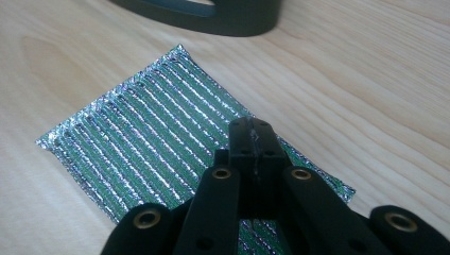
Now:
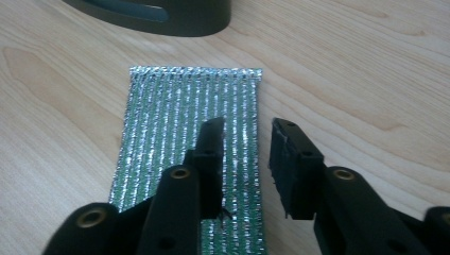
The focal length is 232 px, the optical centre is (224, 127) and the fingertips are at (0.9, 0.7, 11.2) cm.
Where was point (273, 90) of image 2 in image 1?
[332, 104]
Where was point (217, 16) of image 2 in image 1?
[266, 16]
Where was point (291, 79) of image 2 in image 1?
[353, 91]
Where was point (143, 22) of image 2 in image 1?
[181, 17]
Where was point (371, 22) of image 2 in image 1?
[442, 31]
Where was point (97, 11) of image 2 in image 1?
[129, 1]
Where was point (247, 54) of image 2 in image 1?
[300, 60]
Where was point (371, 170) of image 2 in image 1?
out of view
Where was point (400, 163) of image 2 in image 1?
out of view
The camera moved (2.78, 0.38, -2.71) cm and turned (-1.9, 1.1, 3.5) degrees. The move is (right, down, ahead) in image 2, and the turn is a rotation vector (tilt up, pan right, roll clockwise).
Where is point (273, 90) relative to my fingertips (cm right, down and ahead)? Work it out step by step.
In image 1: (332, 104)
Lens distortion: small
With the camera's turn undone = (332, 104) rotated by (1.9, -1.1, -3.5) degrees = (325, 90)
Parallax in x = 325 - 273 = 52 px
Pixels from centre = 325 - 224 = 101 px
Depth = (focal length * move right - pixels from centre * move ahead) / parallax = (232 * 2.78 - 101 * (-2.71)) / 52 = (644.96 - (-273.71)) / 52 = 918.67 / 52 = 17.7 cm
Right of the camera = (x - centre x) * depth / focal length = (273 - 224) * 17.7 / 232 = 3.7 cm
Down from the camera = (y - centre y) * depth / focal length = (90 - 127) * 17.7 / 232 = -2.8 cm
From the fingertips = (right, down, depth) - fingertips = (3.7, -2.8, 17.7) - (0.9, 0.7, 11.2) = (2.8, -3.5, 6.5) cm
If I closed now, would that point be between the fingertips? no
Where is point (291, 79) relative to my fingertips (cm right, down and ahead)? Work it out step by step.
In image 1: (353, 91)
Lens distortion: small
With the camera's turn undone = (353, 91) rotated by (1.9, -1.1, -3.5) degrees = (345, 76)
Parallax in x = 345 - 291 = 54 px
Pixels from centre = 345 - 224 = 121 px
Depth = (focal length * move right - pixels from centre * move ahead) / parallax = (232 * 2.78 - 121 * (-2.71)) / 54 = (644.96 - (-327.91)) / 54 = 972.87 / 54 = 18.0 cm
Right of the camera = (x - centre x) * depth / focal length = (291 - 224) * 18.0 / 232 = 5.2 cm
Down from the camera = (y - centre y) * depth / focal length = (79 - 127) * 18.0 / 232 = -3.7 cm
From the fingertips = (right, down, depth) - fingertips = (5.2, -3.7, 18.0) - (0.9, 0.7, 11.2) = (4.3, -4.4, 6.8) cm
If I closed now, would that point be between the fingertips? no
